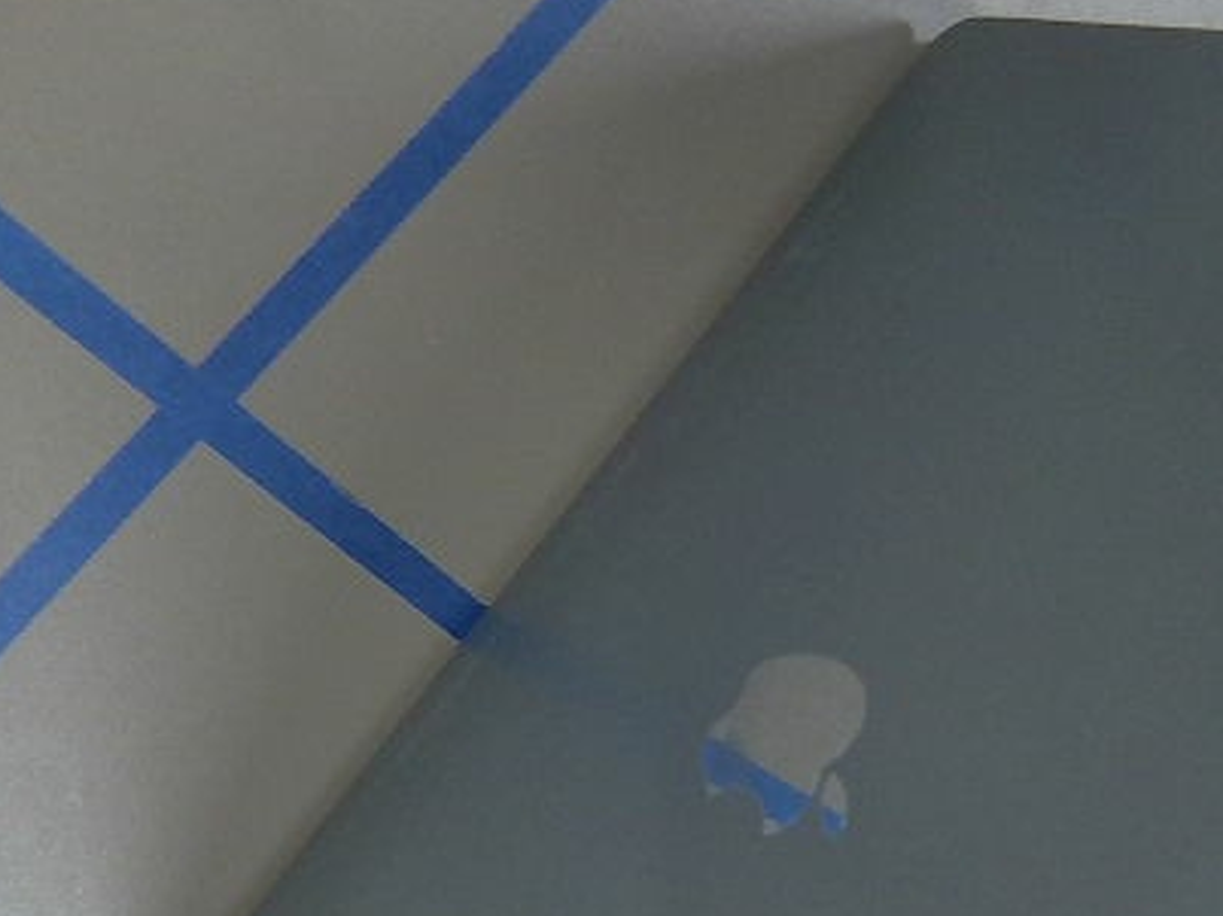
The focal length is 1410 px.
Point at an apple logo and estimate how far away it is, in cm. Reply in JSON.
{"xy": [771, 750], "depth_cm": 23.8}
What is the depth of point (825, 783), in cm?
22.7
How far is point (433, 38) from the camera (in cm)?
27.3
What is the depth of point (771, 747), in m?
0.238
